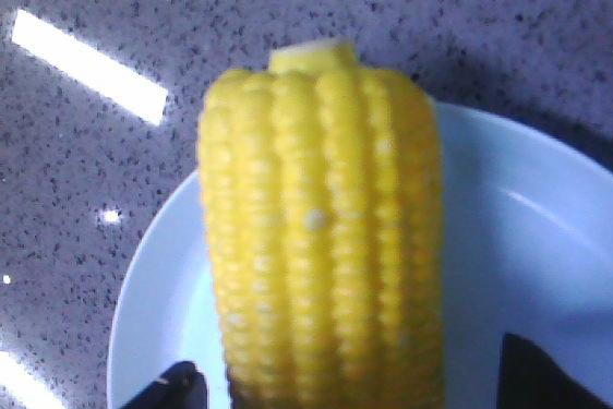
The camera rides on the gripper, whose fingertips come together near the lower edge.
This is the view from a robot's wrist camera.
> After a 5 cm push forward along its pointing axis, is the end effector still shy of the plate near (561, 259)?
Nope.
> Sighting down the gripper, is the plate within 3 cm of that line?
Nope.
> How far should the fingers shift up or down, in the wrist frame, to be in line with the corn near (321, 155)?
Up 5 cm.
